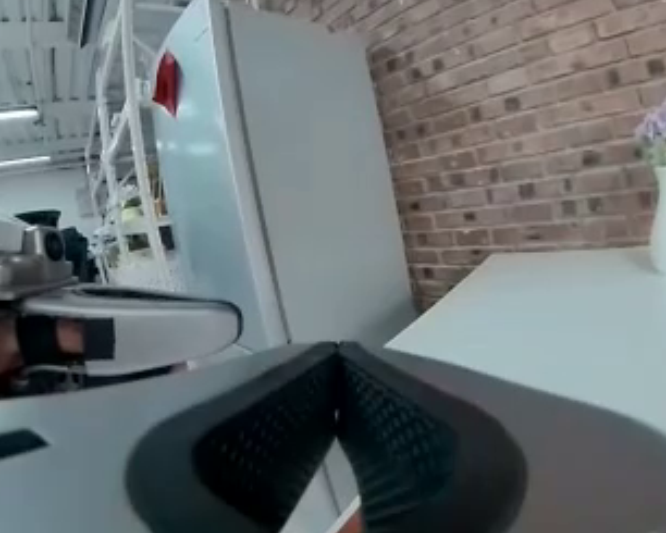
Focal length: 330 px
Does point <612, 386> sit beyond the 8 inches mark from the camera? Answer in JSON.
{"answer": true}
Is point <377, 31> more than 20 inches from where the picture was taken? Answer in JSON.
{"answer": true}
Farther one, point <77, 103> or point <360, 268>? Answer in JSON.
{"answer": "point <77, 103>"}
